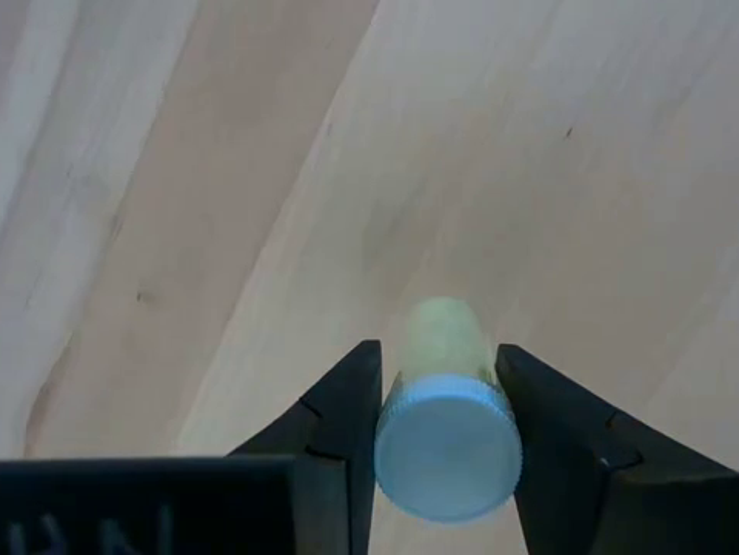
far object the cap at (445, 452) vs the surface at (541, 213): The surface at (541, 213).
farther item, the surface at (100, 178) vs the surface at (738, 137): The surface at (100, 178).
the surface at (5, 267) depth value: 7.0 inches.
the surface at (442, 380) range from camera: 3.4 inches.
